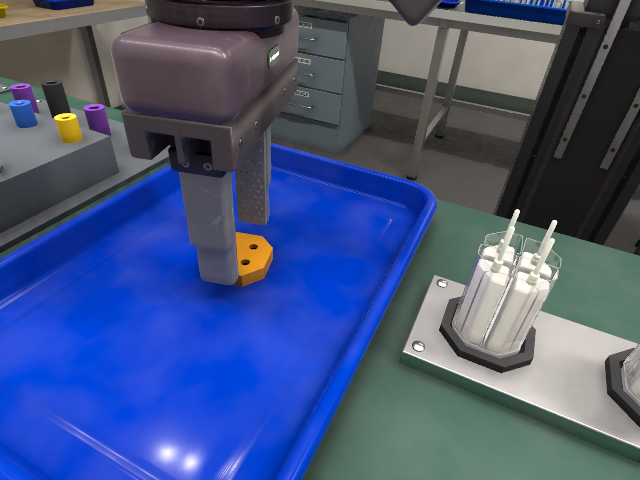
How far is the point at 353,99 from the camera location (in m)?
2.215

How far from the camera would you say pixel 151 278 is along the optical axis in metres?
0.263

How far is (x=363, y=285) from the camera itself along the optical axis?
10.60 inches

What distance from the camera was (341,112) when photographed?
2117 mm

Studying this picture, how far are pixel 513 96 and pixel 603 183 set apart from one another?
270.7cm

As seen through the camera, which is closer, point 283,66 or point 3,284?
point 283,66

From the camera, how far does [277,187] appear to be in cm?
36.1

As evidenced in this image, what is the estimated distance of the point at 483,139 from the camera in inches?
100.31

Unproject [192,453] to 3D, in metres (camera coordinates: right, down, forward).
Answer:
(-0.054, 0.091, 0.179)

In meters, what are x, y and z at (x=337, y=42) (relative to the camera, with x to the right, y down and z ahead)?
(0.080, -0.900, 1.919)

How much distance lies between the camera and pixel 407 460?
0.185 meters

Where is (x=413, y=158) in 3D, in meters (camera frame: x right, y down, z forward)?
(0.448, -0.391, 2.018)

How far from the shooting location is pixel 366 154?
228.1 cm

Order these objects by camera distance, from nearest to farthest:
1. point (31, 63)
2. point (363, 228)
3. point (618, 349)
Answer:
point (618, 349), point (363, 228), point (31, 63)

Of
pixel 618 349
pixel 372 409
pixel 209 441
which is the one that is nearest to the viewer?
pixel 209 441

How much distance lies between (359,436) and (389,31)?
3359mm

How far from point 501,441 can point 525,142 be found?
20.61 inches

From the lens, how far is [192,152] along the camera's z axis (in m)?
0.181

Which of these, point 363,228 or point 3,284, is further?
point 363,228

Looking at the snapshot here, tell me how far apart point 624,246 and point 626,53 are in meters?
1.531

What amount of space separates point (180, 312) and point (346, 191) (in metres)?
0.179

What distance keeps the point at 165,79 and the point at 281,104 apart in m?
0.084

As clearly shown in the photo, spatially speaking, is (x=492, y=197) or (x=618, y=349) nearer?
(x=618, y=349)
